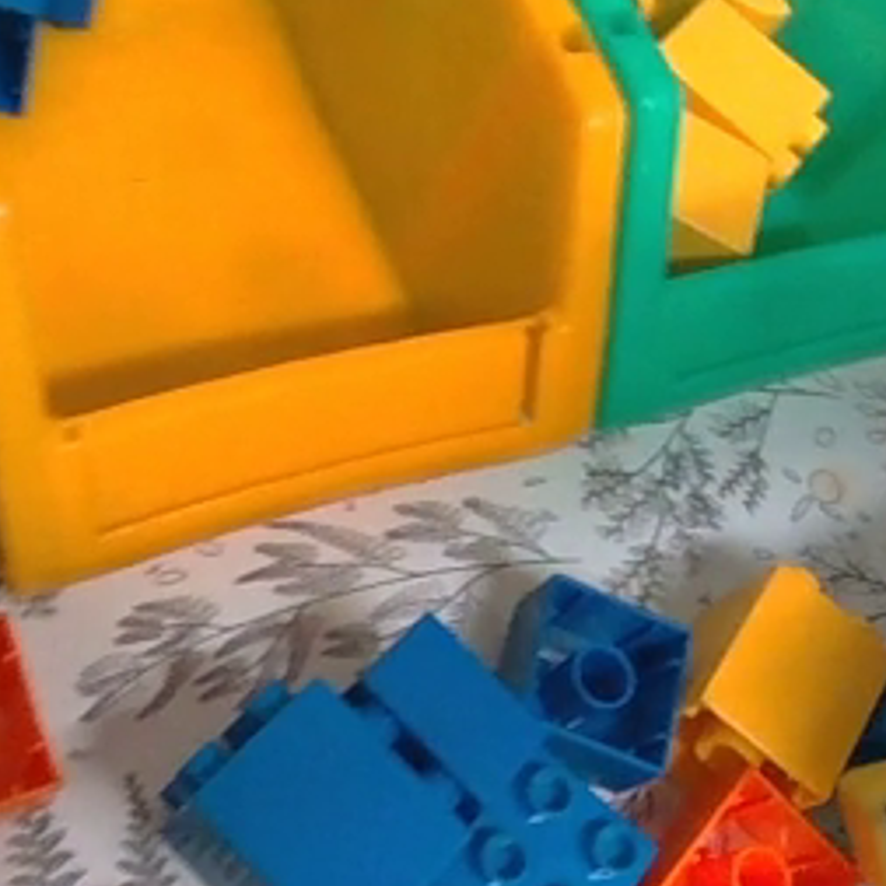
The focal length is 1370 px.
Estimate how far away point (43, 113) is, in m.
0.290
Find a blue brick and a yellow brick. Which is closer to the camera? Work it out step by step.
Blue brick: at (593, 663), depth ~ 26.8 cm
Yellow brick: at (744, 78), depth ~ 31.9 cm
Compare the depths: 26.8 < 31.9
Answer: blue brick
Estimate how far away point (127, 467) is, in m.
0.226
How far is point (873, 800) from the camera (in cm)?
24.0
